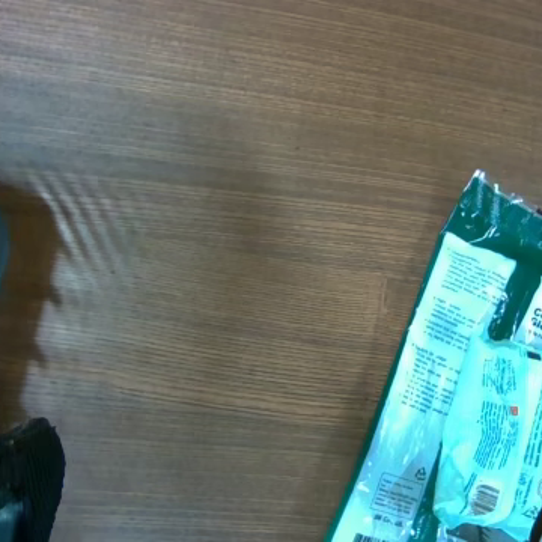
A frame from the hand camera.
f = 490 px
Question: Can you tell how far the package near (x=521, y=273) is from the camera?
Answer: 32.6 centimetres

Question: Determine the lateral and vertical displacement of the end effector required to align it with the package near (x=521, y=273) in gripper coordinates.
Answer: Right: 12.2 centimetres / down: 7.2 centimetres

